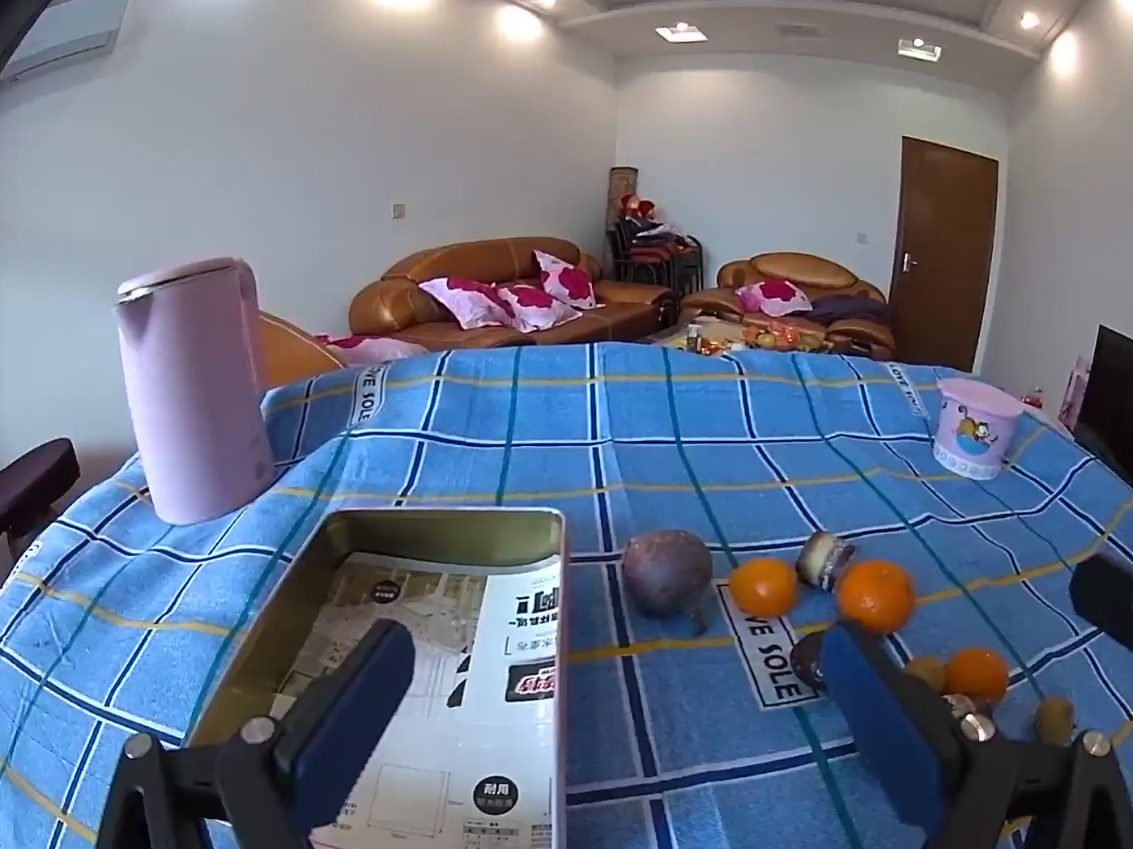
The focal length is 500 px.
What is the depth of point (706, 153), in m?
3.63
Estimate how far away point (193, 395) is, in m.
0.28
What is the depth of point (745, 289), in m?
3.34
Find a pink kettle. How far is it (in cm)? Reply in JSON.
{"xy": [191, 452], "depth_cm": 29.7}
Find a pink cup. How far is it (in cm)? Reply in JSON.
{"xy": [978, 416], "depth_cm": 39.5}
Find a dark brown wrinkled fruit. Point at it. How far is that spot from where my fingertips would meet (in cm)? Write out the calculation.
Where the fingertips would meet: pixel (614, 611), depth ≈ 13.1 cm
Dark brown wrinkled fruit: pixel (663, 566), depth ≈ 25.0 cm
Ahead = object depth - fingertip depth = 25.0 - 13.1 = 11.9 cm
Right of the fingertips ≈ 2.5 cm
Down from the fingertips ≈ 0.8 cm
Distance = √(ahead² + right² + down²) = √(11.9² + 2.5² + 0.8²) = 12.2 cm
